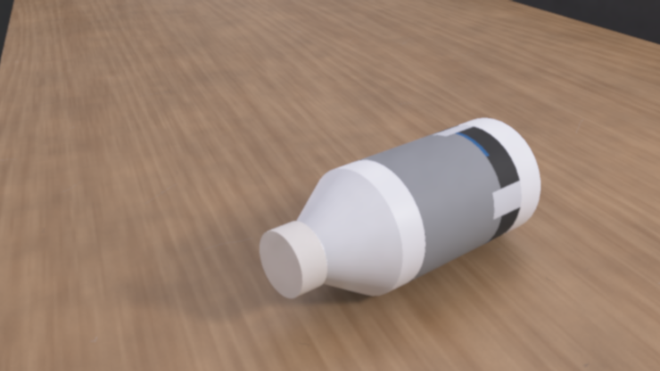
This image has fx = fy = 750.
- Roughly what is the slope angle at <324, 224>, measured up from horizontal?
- About 39 deg.
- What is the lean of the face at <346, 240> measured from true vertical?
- About 25 deg.
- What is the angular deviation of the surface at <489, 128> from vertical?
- About 80 deg.
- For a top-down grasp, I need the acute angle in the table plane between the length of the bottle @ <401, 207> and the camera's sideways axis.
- About 40 deg.
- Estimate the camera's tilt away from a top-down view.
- About 66 deg.
